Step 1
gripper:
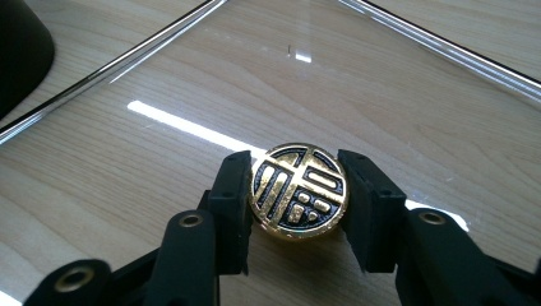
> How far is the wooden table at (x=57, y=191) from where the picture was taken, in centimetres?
About 11.9 centimeters
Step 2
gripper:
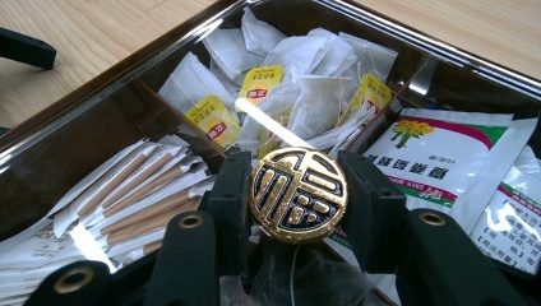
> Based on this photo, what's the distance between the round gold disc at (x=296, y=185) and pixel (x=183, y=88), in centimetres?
About 11.6 centimeters
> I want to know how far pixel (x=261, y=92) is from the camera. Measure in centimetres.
About 16.0 centimeters
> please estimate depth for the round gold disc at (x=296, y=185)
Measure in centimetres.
About 8.7 centimeters
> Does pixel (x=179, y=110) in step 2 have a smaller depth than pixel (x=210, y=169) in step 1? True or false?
False
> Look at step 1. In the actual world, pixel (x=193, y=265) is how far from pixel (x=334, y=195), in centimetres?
About 4.7 centimeters
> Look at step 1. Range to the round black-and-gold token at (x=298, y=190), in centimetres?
About 8.6 centimeters
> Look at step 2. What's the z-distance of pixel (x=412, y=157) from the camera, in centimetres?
About 14.2 centimeters
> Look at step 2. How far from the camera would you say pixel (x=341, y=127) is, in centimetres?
About 14.3 centimeters
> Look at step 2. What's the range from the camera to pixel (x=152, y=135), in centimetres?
About 19.3 centimeters
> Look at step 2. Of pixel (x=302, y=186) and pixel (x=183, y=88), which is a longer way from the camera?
Pixel (x=183, y=88)
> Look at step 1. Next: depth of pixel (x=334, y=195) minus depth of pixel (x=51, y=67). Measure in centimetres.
About -7.0 centimeters
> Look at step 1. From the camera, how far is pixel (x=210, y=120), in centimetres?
About 13.6 centimeters
